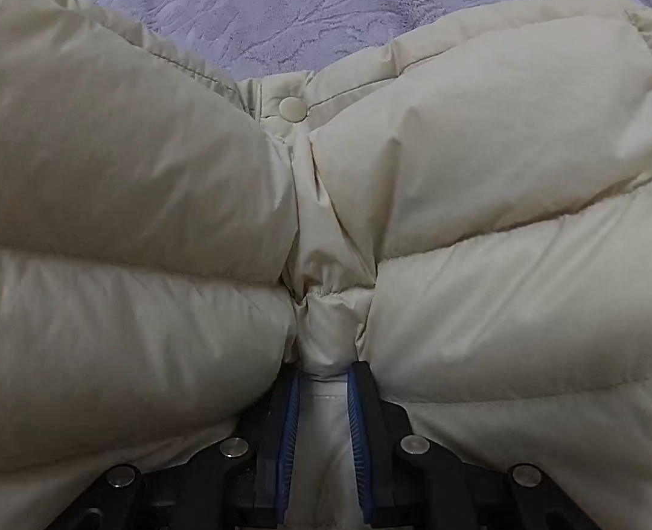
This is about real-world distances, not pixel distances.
**Question:** What distance is there between the spot at pixel (217, 494) and the spot at pixel (487, 436)? Roughly is fine. Answer in a sentence.
**Answer:** Going straight from the spot at pixel (217, 494) to the spot at pixel (487, 436) covers 7 centimetres.

**Question:** Say which is nearer to the lens: the spot at pixel (340, 206) or the spot at pixel (217, 494). Answer in a sentence.
**Answer:** Checking the spot at pixel (340, 206) against the spot at pixel (217, 494), the one with less depth is the spot at pixel (217, 494).

**Question:** Check if the spot at pixel (133, 498) is closer to camera than the spot at pixel (487, 436).
**Answer:** Yep

**Question:** What depth would a depth sensor at the camera report for the spot at pixel (192, 250)? Roughly is fine. Answer in a sentence.
**Answer:** The spot at pixel (192, 250) has a depth from the camera of 9 centimetres.

**Question:** depth from camera for the spot at pixel (218, 472)
Roughly is fine. Answer in a sentence.
**Answer:** The estimated depth of the spot at pixel (218, 472) from the camera is 7 centimetres.

**Question:** The spot at pixel (384, 194) is less than 17 centimetres from camera, true?
**Answer:** Yep

